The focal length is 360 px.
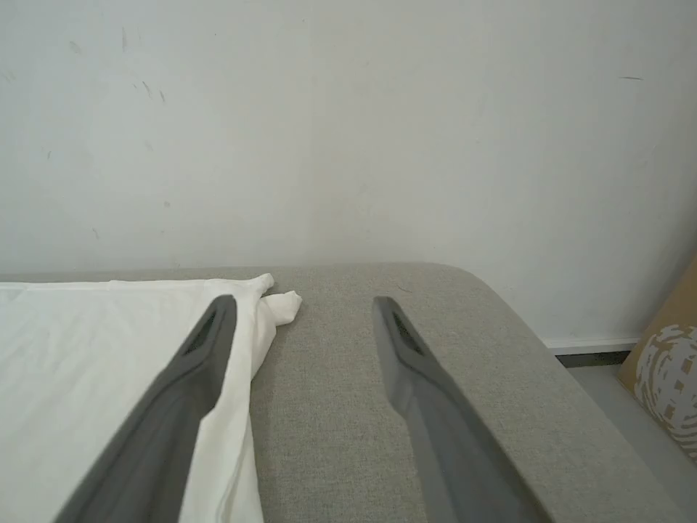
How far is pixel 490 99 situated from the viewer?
0.513 m

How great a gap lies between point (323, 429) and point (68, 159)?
1.670 ft

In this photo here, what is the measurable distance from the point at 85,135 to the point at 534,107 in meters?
0.630

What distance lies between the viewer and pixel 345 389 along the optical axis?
0.292 metres

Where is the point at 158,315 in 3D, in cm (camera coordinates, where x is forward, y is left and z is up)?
(34.3, 19.3, -5.5)

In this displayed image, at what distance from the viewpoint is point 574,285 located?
0.724m

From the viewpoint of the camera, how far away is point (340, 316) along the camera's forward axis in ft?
1.237

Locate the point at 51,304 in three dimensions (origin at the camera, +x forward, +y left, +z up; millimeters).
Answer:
(346, 319, -47)

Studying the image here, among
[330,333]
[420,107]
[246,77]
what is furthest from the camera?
[420,107]

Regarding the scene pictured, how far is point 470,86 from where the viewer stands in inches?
19.70

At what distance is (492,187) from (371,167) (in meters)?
0.198

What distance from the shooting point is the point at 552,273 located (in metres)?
0.701

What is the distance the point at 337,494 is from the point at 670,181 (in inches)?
28.51

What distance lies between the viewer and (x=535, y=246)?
2.170 ft

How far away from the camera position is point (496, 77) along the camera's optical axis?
0.499 metres

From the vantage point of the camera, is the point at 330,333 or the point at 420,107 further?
the point at 420,107

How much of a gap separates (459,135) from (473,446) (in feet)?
1.752

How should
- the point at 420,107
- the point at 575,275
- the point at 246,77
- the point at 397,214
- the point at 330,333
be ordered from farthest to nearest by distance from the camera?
the point at 575,275
the point at 397,214
the point at 420,107
the point at 246,77
the point at 330,333

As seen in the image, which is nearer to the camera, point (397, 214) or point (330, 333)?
point (330, 333)

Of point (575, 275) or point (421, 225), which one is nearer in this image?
point (421, 225)

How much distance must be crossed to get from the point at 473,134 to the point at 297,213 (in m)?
0.283

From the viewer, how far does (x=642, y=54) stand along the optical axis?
0.511m

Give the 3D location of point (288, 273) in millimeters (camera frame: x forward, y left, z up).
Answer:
(456, 78, -16)
